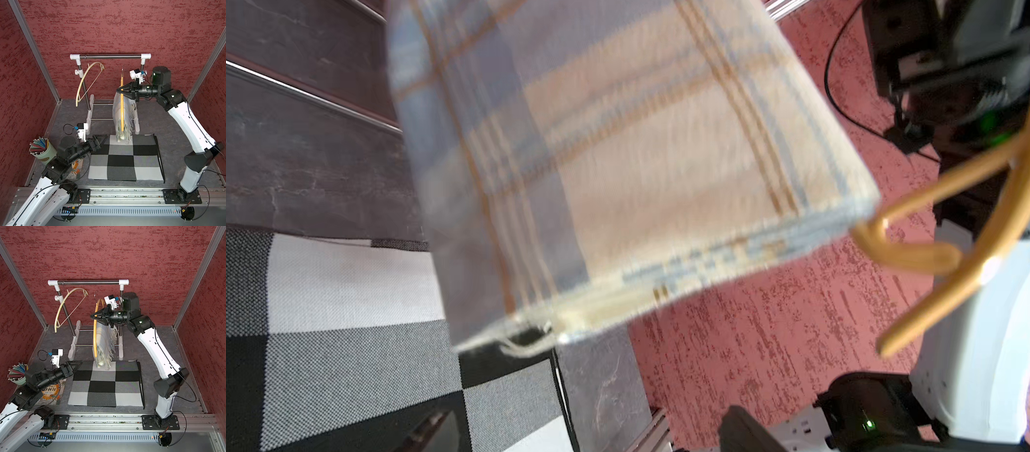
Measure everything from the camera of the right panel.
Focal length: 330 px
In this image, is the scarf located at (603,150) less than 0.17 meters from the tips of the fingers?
Yes

